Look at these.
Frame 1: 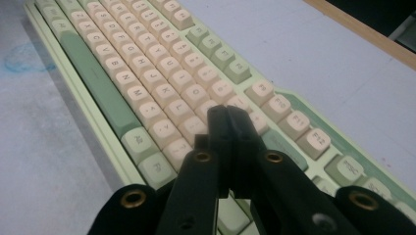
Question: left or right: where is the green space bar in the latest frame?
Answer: left

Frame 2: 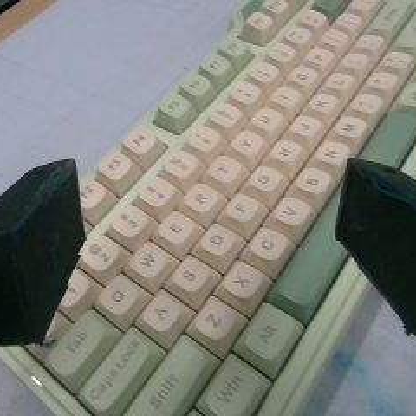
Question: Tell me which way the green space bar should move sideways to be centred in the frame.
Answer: left

